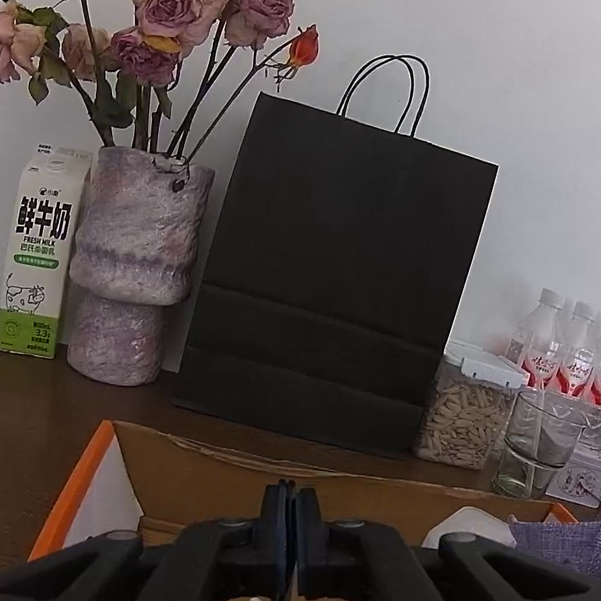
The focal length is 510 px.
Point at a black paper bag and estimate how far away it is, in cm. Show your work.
Position in the image: (338, 261)
Endpoints: (287, 433), (378, 128)
Span in pixels = sqrt((378 - 287)^2 + (433 - 128)^2) = 318 px
True span: about 32.0 cm
Distance from the camera = focal length * true span / span in pixels = 510 * 32.0 / 318 = 51.3 cm
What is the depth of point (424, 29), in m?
0.504
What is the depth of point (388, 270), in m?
0.483
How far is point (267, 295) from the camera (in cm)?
48.8
